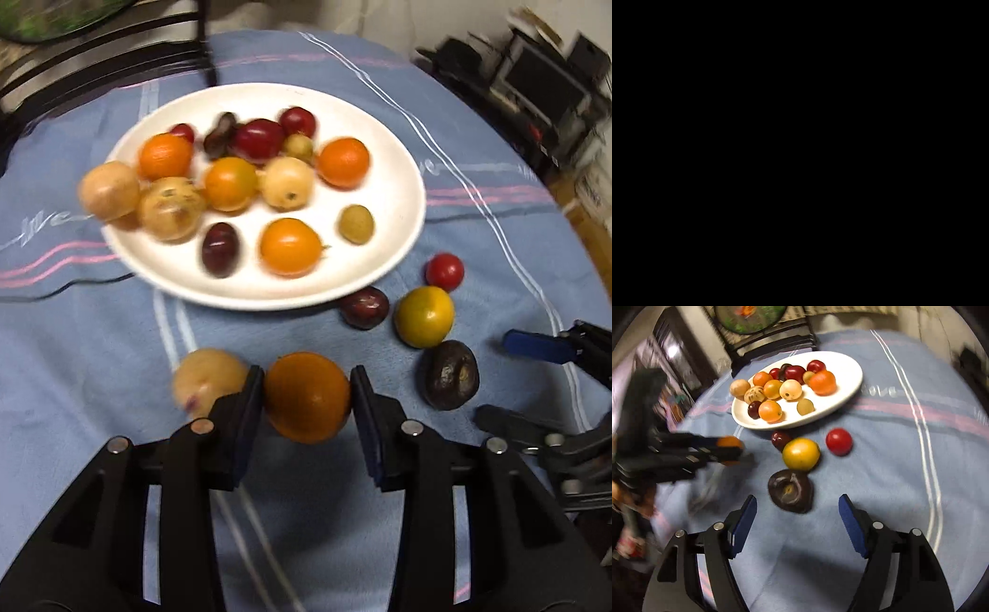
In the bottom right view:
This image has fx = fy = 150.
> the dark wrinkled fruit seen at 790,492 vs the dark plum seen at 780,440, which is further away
The dark plum.
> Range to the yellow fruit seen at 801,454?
Roughly 14.8 cm.
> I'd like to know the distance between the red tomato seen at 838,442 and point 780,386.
Roughly 16.1 cm.
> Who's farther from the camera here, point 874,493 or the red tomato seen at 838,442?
The red tomato seen at 838,442.
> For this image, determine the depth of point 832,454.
Roughly 16.8 cm.
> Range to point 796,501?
Roughly 13.3 cm.
